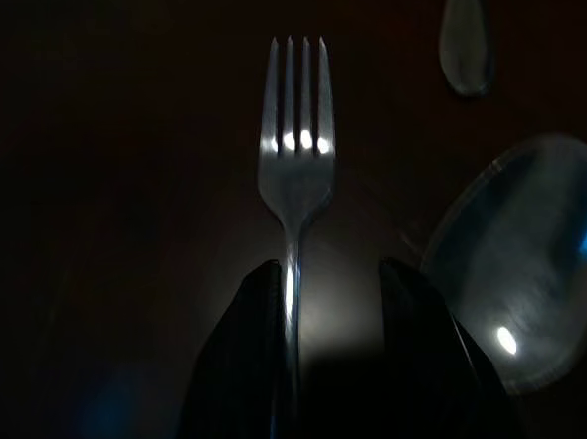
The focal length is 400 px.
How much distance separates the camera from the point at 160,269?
0.109m

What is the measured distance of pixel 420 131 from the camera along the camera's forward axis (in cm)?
12.4

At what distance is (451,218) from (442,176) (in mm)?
13

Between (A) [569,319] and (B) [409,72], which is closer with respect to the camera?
(A) [569,319]

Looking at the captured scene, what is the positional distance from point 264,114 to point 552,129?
86 mm

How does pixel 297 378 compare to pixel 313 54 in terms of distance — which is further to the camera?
pixel 313 54

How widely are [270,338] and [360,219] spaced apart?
5.3 cm

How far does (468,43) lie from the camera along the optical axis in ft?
0.436

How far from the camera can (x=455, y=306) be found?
4.01 inches

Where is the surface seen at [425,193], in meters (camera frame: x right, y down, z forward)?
(0.038, -0.008, 0.118)

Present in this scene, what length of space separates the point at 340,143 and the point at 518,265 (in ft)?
0.191

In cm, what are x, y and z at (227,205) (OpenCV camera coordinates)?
(-1.9, -0.4, 11.5)

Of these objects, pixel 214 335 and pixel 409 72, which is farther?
pixel 409 72

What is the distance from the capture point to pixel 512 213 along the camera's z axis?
10.8 cm

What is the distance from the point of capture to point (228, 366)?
2.67 inches

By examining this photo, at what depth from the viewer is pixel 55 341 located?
0.340ft

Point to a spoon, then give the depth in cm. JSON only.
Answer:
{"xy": [523, 265], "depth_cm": 10.4}

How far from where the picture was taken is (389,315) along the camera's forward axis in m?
0.084
